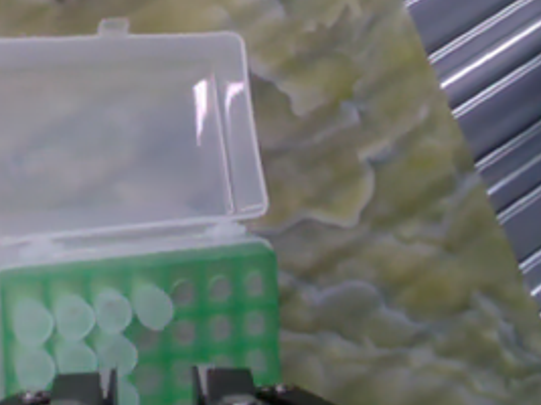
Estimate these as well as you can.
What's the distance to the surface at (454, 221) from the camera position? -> 61.1 centimetres
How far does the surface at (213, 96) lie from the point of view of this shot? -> 46.5 centimetres
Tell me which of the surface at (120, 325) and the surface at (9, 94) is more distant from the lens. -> the surface at (9, 94)
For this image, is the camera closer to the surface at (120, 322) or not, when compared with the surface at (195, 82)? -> yes
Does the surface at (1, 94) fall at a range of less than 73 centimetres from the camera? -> yes
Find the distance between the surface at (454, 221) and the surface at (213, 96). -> 21.7 centimetres
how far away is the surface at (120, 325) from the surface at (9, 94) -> 16.8 centimetres
